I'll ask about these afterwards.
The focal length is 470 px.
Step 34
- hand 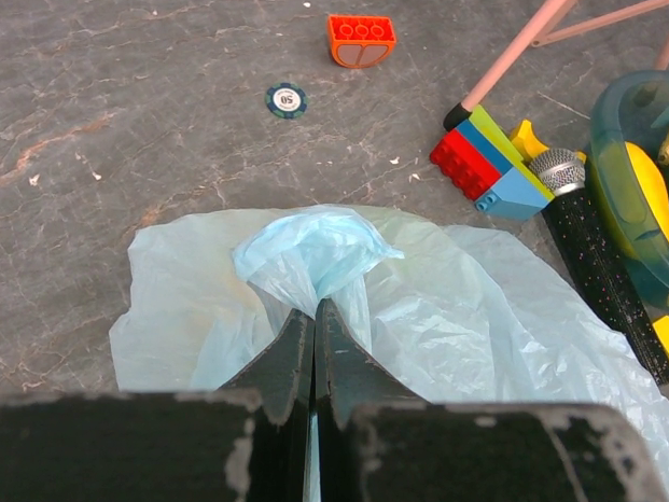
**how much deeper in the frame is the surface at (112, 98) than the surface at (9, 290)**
71 millimeters.

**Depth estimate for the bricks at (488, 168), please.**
About 436 millimeters from the camera.

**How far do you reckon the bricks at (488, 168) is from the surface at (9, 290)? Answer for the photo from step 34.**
410 millimeters or so.

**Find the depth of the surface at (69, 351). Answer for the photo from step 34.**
The depth is 333 millimeters.

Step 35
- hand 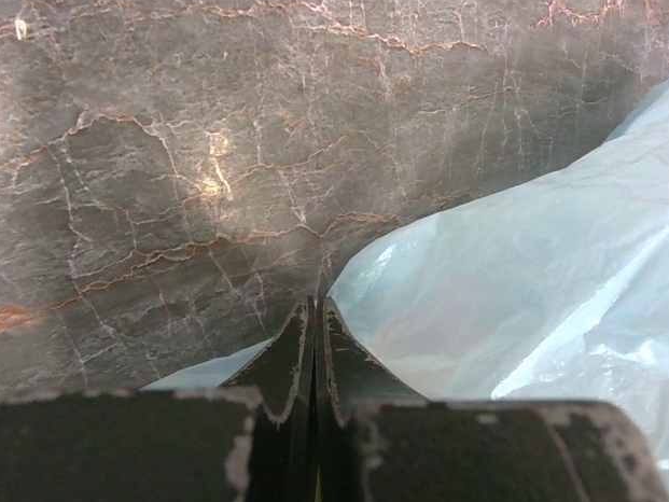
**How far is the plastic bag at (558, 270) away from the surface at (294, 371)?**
Roughly 126 millimeters in a straight line.

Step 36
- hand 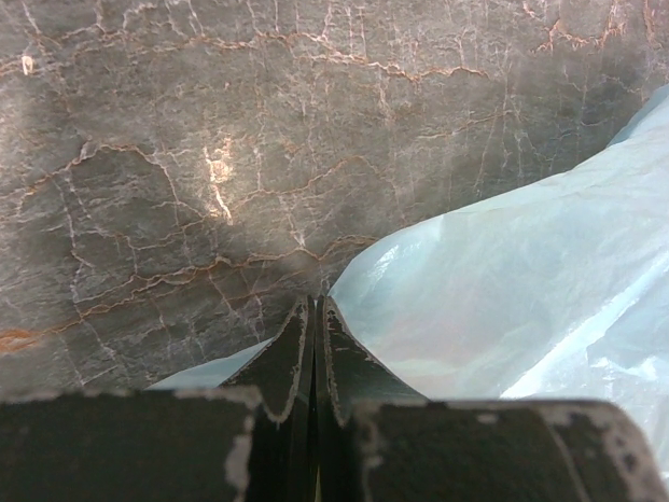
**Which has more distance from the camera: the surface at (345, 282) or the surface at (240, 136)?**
The surface at (345, 282) is deeper.

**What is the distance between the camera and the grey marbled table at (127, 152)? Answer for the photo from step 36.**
Around 110 millimeters.

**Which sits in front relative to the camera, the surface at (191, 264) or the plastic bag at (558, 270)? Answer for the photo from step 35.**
The surface at (191, 264) is nearer.

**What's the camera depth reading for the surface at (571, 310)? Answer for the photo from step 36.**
That's 172 millimeters.

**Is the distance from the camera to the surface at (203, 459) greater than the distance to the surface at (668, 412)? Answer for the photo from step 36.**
no

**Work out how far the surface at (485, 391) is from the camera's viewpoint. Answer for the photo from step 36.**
159 millimeters, roughly.

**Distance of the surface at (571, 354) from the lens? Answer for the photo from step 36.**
Approximately 177 millimeters.

